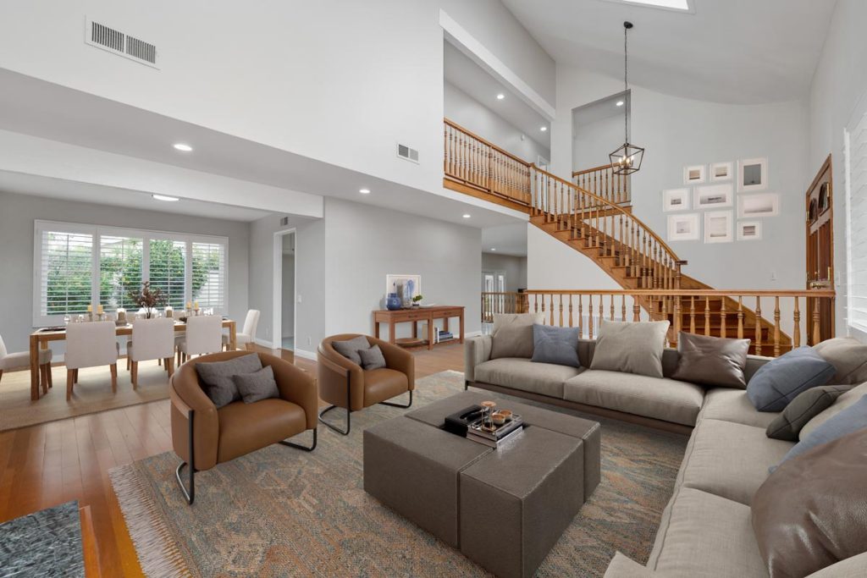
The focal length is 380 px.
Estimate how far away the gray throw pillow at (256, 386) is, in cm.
265.0
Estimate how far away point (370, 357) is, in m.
3.503
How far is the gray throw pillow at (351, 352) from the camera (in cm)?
344.7
